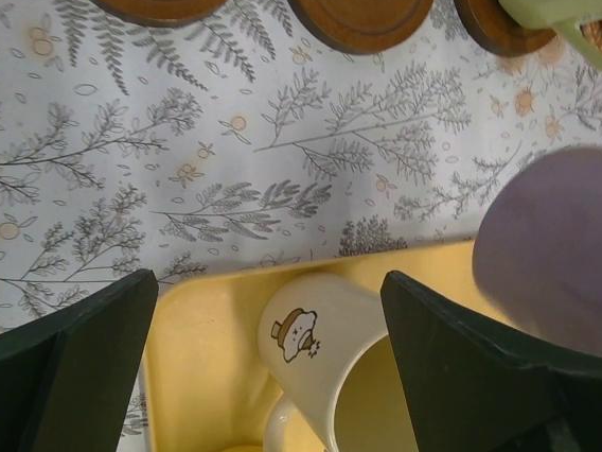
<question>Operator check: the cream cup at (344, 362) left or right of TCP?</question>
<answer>Right</answer>
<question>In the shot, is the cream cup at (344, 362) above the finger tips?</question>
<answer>No</answer>
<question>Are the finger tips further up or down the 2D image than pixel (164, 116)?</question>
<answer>Down</answer>
